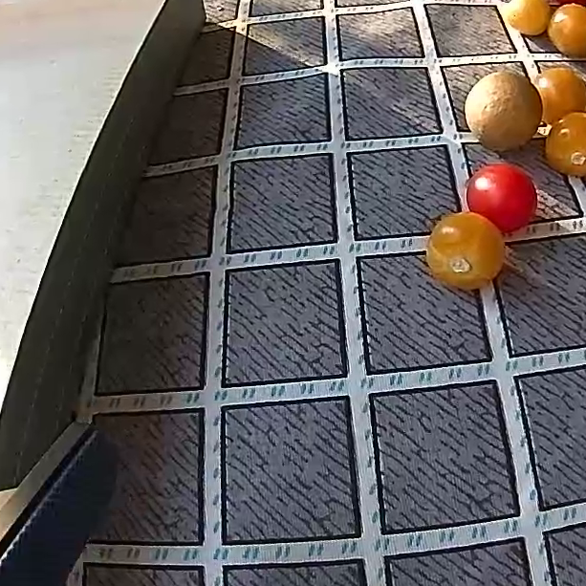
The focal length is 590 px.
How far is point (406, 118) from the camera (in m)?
0.208
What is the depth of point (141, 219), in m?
0.188
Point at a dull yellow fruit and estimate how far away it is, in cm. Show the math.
Location: (502, 108)
Endpoints: (479, 81), (528, 139)
Span in pixels = sqrt((528 - 479)**2 + (139 - 81)**2) = 76 px
Actual span ~ 2.5 cm
Depth = focal length * actual span / span in pixels = 590 * 2.5 / 76 = 19.4 cm
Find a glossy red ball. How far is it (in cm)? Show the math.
Location: (502, 190)
Endpoints: (473, 175), (534, 215)
Span in pixels = sqrt((534 - 473)**2 + (215 - 175)**2) = 73 px
Actual span ~ 2.1 cm
Depth = focal length * actual span / span in pixels = 590 * 2.1 / 73 = 17.0 cm
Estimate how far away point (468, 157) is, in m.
0.195
